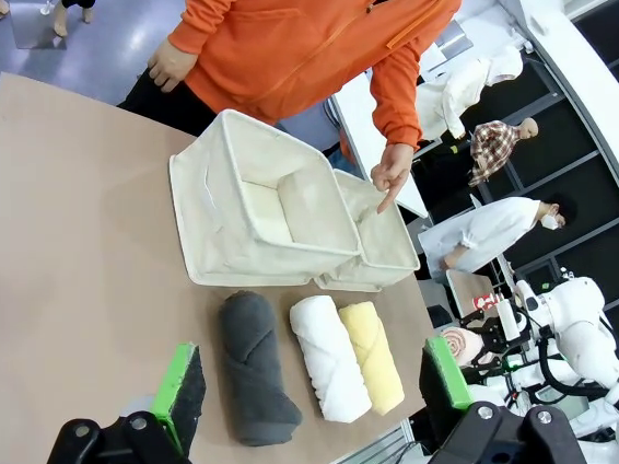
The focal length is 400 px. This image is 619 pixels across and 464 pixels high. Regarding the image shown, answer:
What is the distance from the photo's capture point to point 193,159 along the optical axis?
0.575 meters

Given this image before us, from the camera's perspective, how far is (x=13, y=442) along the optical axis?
0.260 meters

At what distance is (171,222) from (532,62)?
5.049m

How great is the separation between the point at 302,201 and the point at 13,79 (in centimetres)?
55.9

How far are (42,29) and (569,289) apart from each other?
7.845ft

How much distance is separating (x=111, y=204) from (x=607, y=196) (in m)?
4.611

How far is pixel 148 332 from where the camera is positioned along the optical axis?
44.8cm

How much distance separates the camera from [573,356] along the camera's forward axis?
25.16 inches

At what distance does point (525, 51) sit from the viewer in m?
3.994

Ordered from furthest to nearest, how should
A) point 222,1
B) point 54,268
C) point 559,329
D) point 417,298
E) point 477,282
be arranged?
point 477,282, point 417,298, point 559,329, point 222,1, point 54,268

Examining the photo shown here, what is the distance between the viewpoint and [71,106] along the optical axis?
0.486 metres

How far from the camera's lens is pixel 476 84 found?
2.099 m

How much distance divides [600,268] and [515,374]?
2.679 m

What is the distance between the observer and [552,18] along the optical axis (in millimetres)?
3599

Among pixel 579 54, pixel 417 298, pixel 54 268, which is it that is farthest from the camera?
pixel 579 54

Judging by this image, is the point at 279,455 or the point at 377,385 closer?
the point at 279,455

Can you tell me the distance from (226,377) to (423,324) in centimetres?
77.9

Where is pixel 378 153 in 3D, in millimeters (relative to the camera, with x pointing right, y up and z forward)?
(278, 314, 1554)

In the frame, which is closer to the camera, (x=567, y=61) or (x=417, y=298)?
(x=417, y=298)

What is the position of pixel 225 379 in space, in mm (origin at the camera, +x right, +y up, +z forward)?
(-114, -200, 506)

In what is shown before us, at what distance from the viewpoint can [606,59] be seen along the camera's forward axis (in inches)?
126.63

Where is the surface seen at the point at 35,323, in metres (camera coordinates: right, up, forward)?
(-0.286, -0.094, 0.337)

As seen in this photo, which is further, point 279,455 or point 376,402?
point 376,402
